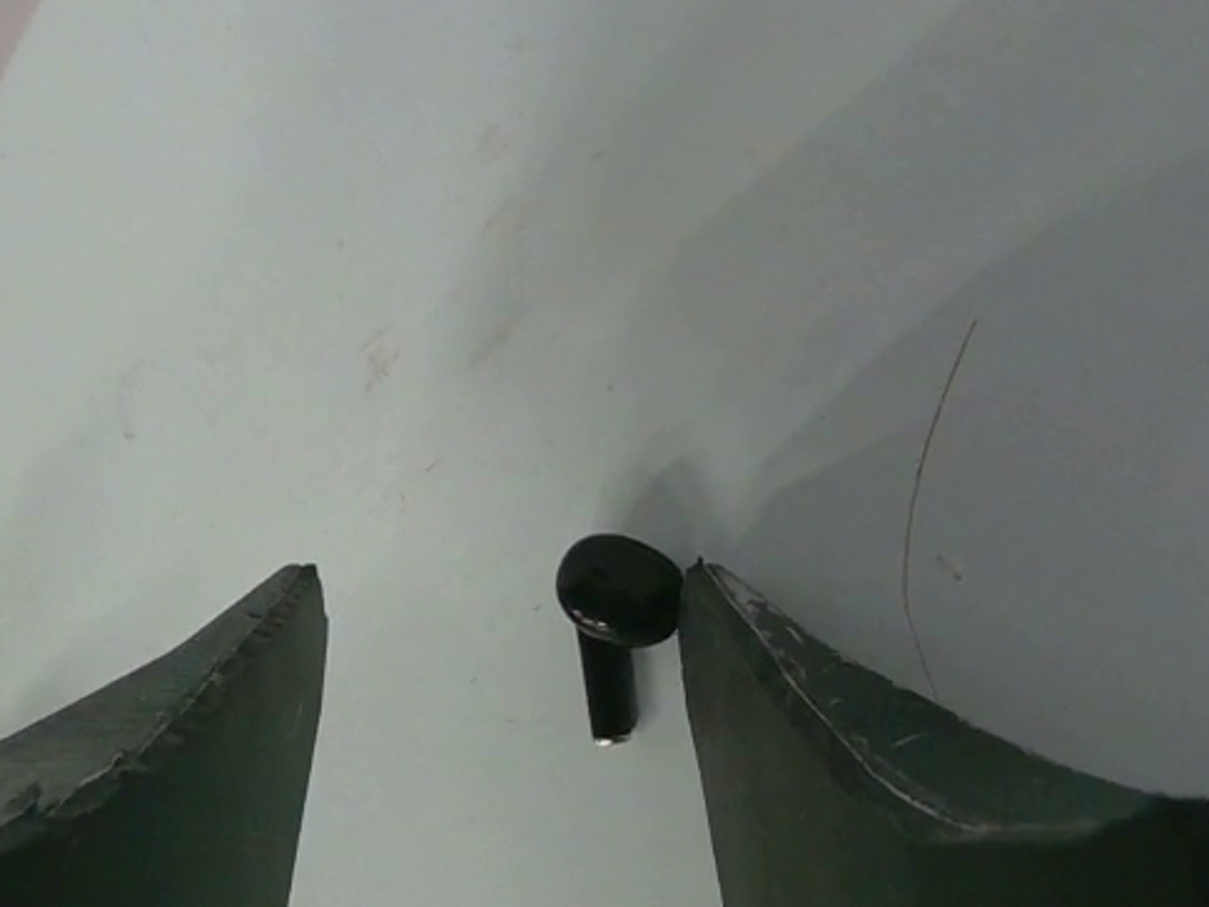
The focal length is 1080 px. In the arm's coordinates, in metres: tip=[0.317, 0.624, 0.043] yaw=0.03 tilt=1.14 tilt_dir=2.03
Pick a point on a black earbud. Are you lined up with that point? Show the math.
Black earbud: pixel (619, 581)
Going straight down, the gripper lands at: (547, 582)
Offset right in the image ≈ 0.011 m
Offset up in the image ≈ 0.001 m
Image right, in the arm's axes = (cos(yaw), sin(yaw)) = (cos(0.03), sin(0.03)) = (1.000, 0.030)
Image up, in the arm's axes = (-sin(yaw), cos(yaw)) = (-0.030, 1.000)
Move = offset right × image right + offset up × image up = 0.011 × (1.000, 0.030) + 0.001 × (-0.030, 1.000) = (0.011, 0.001) m
Goal = tip + move = (0.317, 0.624) + (0.011, 0.001) = (0.328, 0.625) m
Distance to move = √(0.011² + 0.001²) = 0.011 m
Lined up (within 0.02 m)? 0.011 < 0.02, so yes
